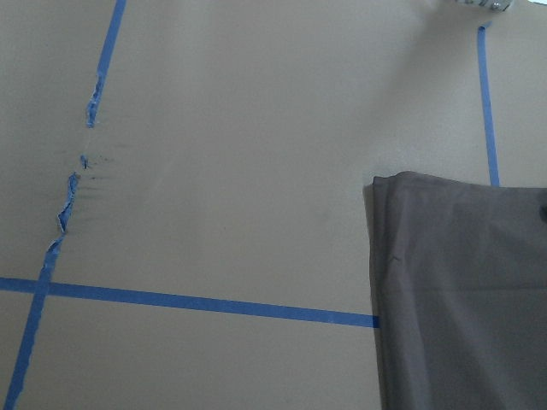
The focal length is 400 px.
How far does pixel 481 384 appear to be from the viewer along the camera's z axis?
0.33 m

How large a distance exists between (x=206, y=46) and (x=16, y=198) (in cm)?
22.7

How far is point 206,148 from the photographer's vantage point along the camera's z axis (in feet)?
1.22

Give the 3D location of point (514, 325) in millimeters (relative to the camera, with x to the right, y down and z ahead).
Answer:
(216, 106, 355)

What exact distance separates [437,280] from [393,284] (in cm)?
4.3

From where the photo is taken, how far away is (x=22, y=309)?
0.31 m

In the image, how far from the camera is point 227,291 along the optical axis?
0.33 m

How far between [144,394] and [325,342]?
5.74 inches

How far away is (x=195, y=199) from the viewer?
0.35m

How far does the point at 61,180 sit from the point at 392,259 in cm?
29.8

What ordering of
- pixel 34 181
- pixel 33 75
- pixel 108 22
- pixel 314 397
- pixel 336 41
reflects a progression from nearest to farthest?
pixel 314 397
pixel 34 181
pixel 33 75
pixel 108 22
pixel 336 41

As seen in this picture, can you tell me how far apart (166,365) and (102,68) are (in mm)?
278

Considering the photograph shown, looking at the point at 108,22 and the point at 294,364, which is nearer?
the point at 294,364

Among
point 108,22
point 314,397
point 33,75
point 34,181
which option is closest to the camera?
point 314,397

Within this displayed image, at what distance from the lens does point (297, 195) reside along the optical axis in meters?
0.37

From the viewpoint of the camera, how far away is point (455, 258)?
1.206ft

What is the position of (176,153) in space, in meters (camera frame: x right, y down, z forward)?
(-0.089, -0.050, 0.364)

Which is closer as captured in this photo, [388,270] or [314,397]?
[314,397]

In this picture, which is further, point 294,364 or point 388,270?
point 388,270

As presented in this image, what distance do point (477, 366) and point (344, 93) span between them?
0.28 meters

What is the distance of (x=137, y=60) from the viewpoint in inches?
15.32

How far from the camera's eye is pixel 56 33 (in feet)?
1.27

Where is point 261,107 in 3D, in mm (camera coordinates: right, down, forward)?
(-13, -99, 392)
